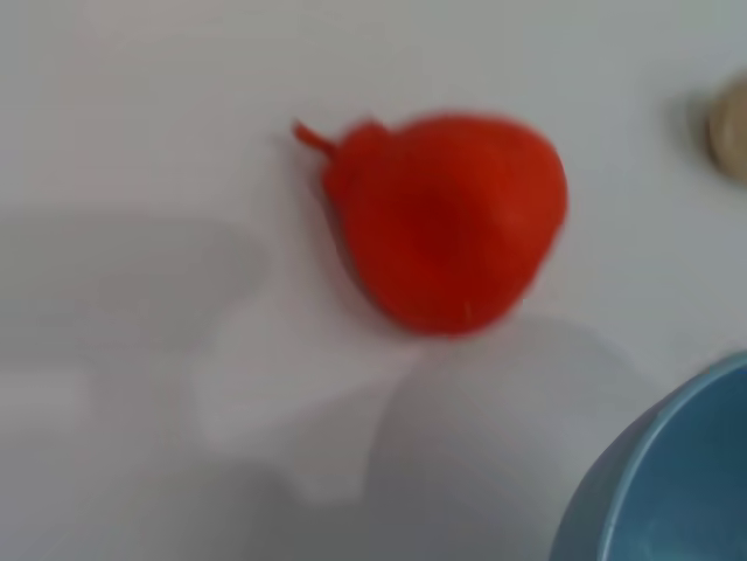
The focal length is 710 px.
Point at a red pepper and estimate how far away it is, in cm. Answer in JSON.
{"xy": [449, 203], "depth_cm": 23.0}
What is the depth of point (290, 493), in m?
0.233
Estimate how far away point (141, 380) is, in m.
0.230
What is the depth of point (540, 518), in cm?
26.2
